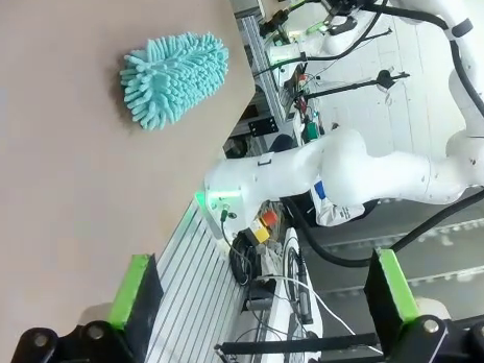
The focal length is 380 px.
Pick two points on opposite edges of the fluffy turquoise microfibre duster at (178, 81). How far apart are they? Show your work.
True span ≈ 10.4 cm
Edge pixels: (157, 39), (191, 106)
Span in the image = √((191 − 157)² + (106 − 39)²) = 75 px
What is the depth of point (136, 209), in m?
0.426
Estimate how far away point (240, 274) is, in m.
1.015
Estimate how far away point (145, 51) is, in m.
0.451
